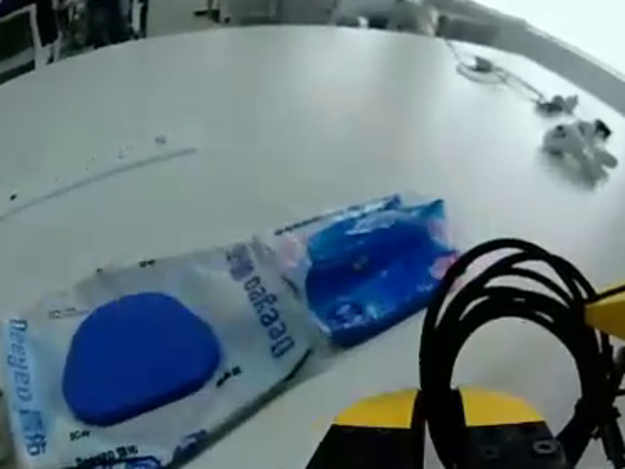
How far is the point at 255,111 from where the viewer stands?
0.44 meters

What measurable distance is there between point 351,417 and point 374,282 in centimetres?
15.9

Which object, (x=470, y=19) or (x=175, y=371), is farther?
(x=470, y=19)

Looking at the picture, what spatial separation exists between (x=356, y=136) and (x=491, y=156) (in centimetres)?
19.2

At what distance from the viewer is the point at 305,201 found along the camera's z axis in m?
0.32

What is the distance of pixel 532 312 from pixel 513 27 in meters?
2.32

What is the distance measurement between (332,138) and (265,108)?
0.11m

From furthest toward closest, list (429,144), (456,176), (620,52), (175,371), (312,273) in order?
(620,52) → (429,144) → (456,176) → (312,273) → (175,371)

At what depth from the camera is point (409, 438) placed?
0.241 ft

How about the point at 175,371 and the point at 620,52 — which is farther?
the point at 620,52

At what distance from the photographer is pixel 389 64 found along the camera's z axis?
0.70 metres

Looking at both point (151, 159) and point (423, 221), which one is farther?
point (151, 159)

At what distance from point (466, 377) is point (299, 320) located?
0.11 metres

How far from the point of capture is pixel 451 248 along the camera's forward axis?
0.877 ft

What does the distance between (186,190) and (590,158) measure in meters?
0.60

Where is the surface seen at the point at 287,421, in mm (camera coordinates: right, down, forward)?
(-20, 101, 178)

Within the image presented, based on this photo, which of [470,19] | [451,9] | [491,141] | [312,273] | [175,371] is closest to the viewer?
[175,371]

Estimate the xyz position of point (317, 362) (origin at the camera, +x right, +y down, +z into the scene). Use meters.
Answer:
(0.000, 0.076, 0.206)

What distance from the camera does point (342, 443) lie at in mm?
76

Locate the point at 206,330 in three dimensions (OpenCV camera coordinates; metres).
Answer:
(-0.067, 0.056, 0.204)

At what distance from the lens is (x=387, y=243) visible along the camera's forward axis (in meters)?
0.25

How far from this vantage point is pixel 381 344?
0.715ft

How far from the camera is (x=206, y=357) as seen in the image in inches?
7.57
